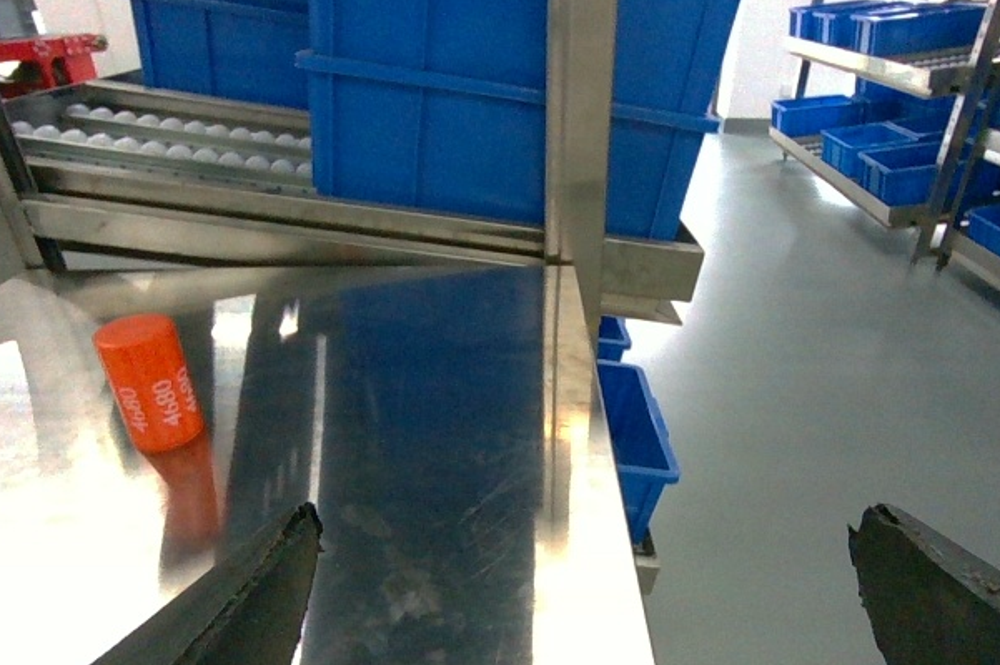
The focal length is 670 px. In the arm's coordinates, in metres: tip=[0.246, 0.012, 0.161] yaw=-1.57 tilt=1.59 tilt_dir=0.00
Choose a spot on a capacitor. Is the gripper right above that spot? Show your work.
Capacitor: at (150, 381)
Going straight down, the gripper lands: below the image
Error right in the image ≈ -0.253 m
Error up in the image ≈ 0.291 m
Image right, in the arm's axes = (cos(yaw), sin(yaw)) = (cos(-1.57), sin(-1.57)) = (0.001, -1.000)
Image up, in the arm's axes = (-sin(yaw), cos(yaw)) = (1.000, 0.001)
Move = error right × image right + error up × image up = -0.253 × (0.001, -1.000) + 0.291 × (1.000, 0.001) = (0.291, 0.253) m
Goal = tip + move = (0.246, 0.012) + (0.291, 0.253) = (0.537, 0.265) m
Distance to move = √(0.291² + 0.253²) = 0.386 m
Lined up (within 0.02 m)? 0.386 ≥ 0.02, so no
